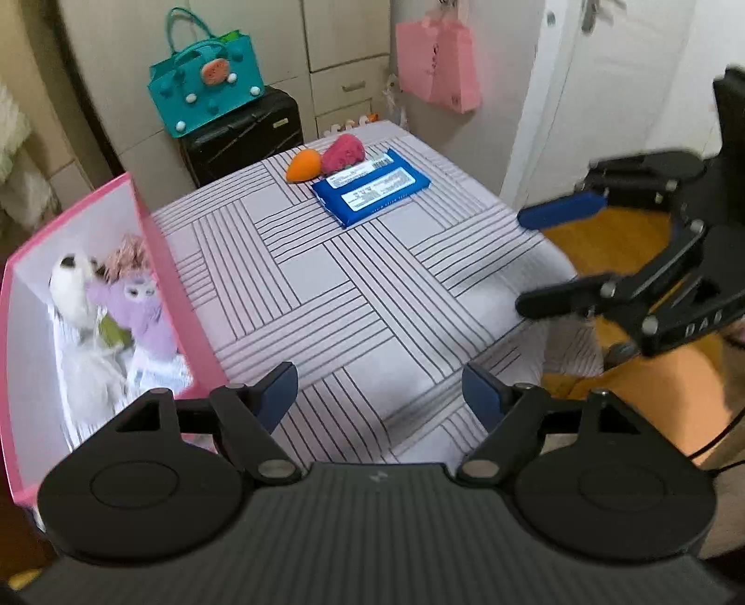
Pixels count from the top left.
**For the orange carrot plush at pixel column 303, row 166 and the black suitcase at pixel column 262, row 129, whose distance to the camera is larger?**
the black suitcase

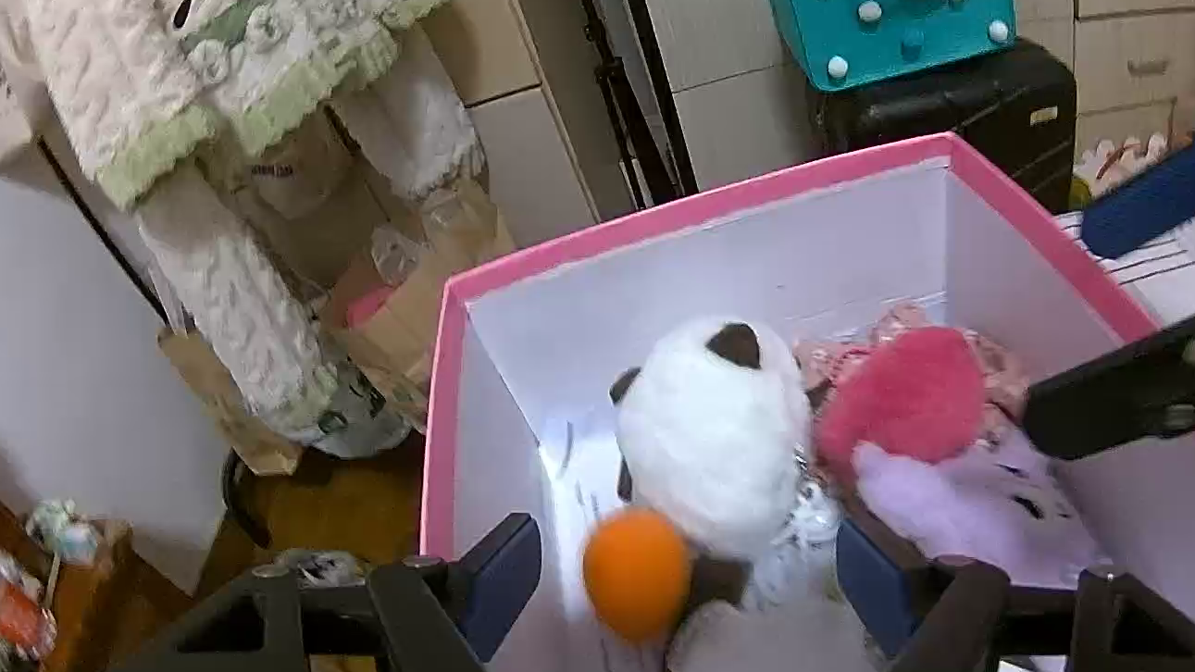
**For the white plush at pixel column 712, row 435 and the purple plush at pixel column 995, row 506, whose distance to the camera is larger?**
the white plush

